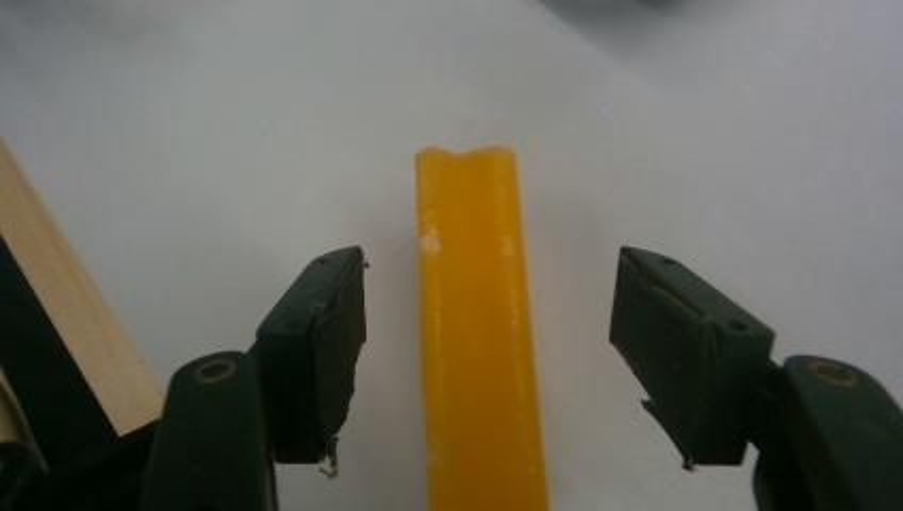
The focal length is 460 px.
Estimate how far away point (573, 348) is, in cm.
18.0
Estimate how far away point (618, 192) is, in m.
0.194
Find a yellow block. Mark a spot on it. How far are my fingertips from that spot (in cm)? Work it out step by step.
Where the fingertips would meet: pixel (487, 282), depth ≈ 11.2 cm
Yellow block: pixel (484, 435), depth ≈ 11.1 cm
Ahead = object depth - fingertip depth = 11.1 - 11.2 = -0.1 cm
Right of the fingertips ≈ -0.1 cm
Down from the fingertips ≈ 3.7 cm
Total distance = √(ahead² + right² + down²) = √((-0.1)² + (-0.1)² + 3.7²) = 3.7 cm
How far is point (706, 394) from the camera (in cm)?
7.0
